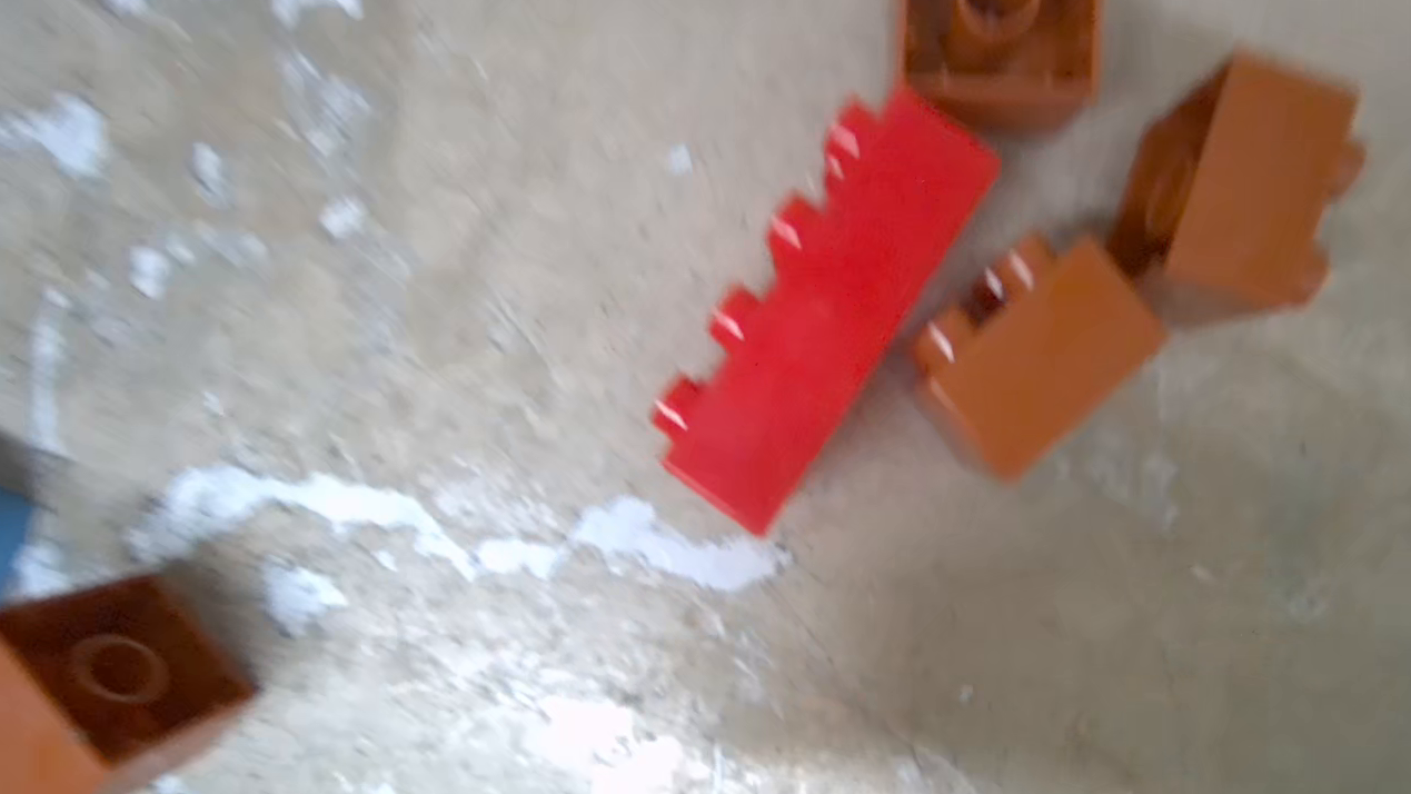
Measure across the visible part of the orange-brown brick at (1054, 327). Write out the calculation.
True span ≈ 3.3 cm
Edges: (944, 427), (1119, 270)
Apparent span = √((1119 - 944)² + (427 - 270)²) = 235 px
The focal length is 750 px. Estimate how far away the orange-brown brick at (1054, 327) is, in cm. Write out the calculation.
Distance from the camera = focal length · true span / apparent span = 750 · 3.3 / 235 = 10.5 cm
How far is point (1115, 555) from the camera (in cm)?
14.4
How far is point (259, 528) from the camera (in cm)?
14.6
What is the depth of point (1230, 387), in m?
0.14
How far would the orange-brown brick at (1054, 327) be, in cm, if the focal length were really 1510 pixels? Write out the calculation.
Distance from the camera = focal length · true span / apparent span = 1510 · 3.3 / 235 = 21.2 cm
